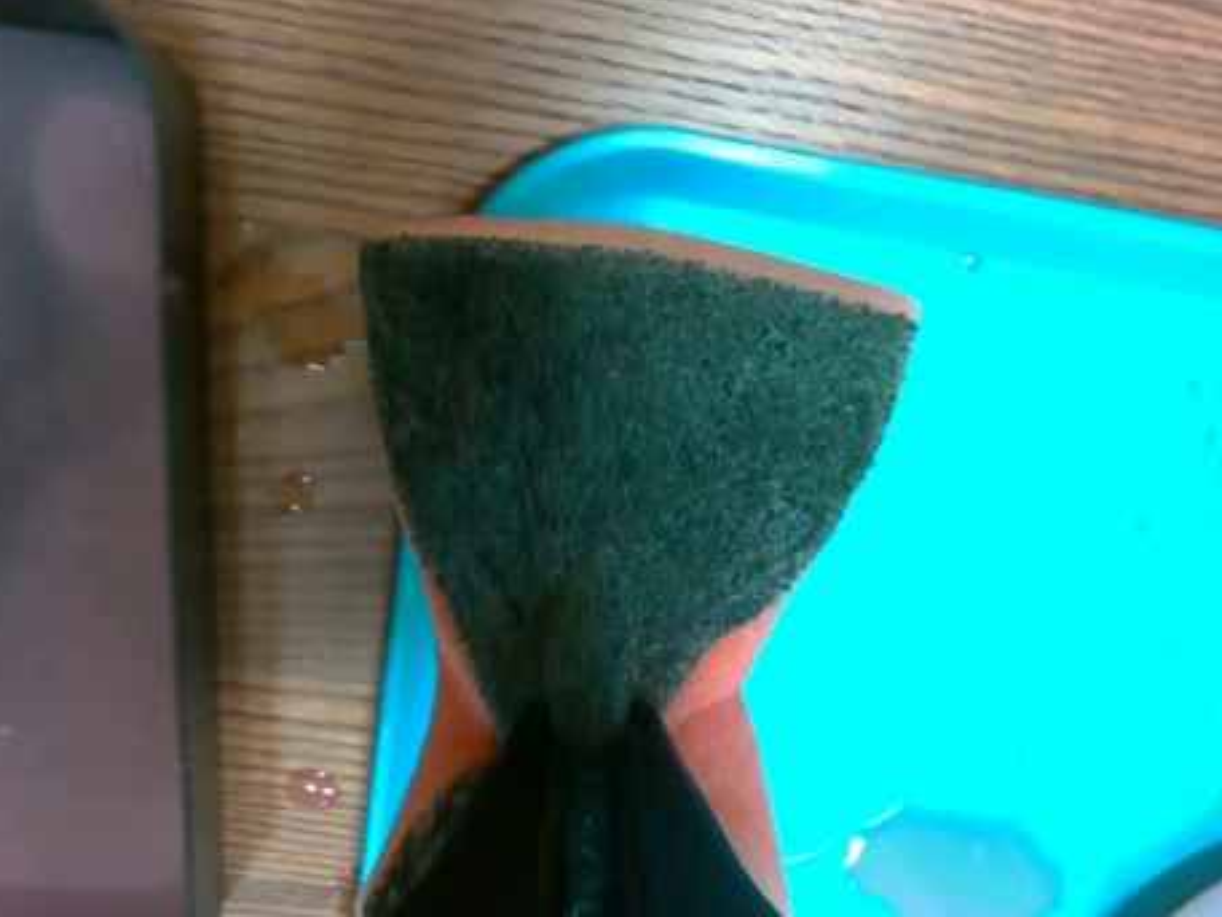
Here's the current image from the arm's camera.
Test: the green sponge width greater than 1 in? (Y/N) Y
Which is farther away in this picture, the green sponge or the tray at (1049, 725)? the tray
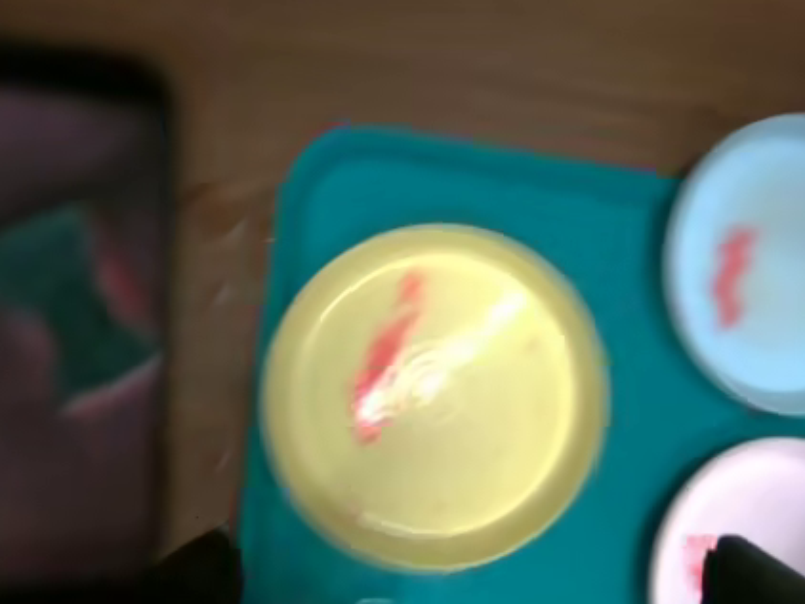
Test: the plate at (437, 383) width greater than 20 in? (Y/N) N
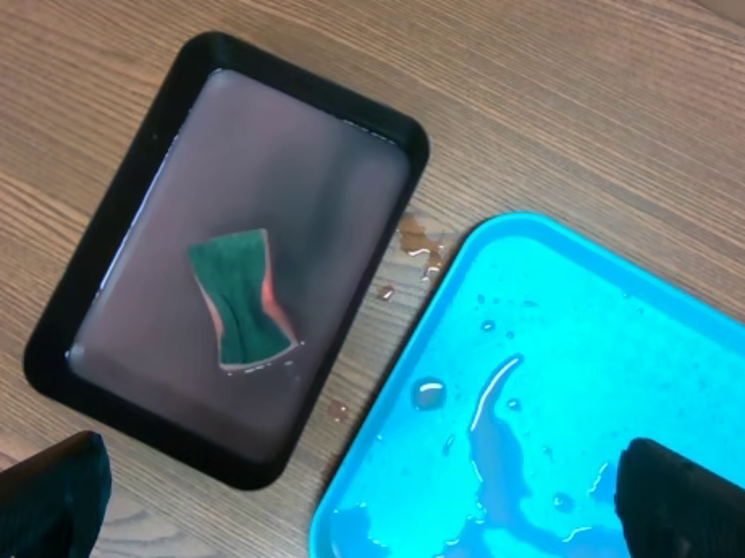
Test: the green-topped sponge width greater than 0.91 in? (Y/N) Y
